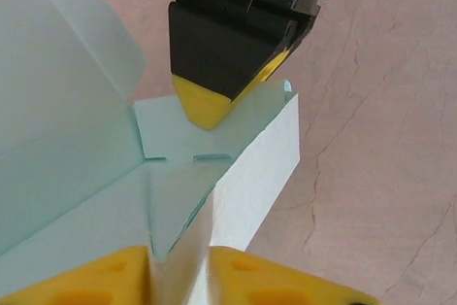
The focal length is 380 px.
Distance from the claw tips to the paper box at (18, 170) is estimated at 12cm.
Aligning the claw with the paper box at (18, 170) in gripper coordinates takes 8cm to the left and 3cm down.
